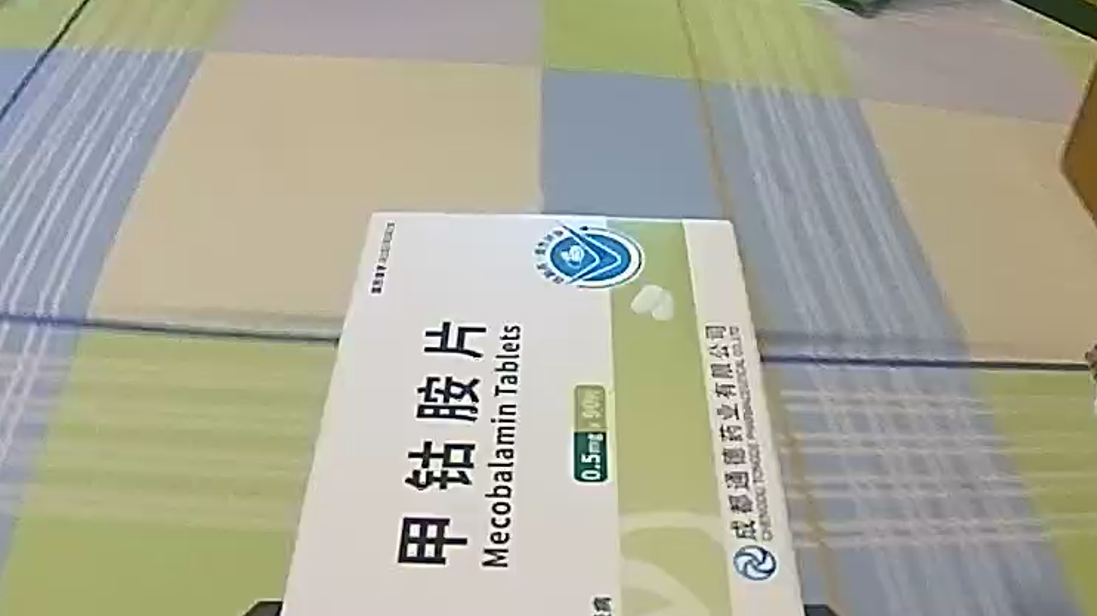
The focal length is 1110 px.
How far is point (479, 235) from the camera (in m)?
0.200
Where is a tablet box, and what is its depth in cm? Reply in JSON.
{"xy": [555, 511], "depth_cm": 15.3}
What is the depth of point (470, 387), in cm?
17.1
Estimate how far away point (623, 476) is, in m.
0.158
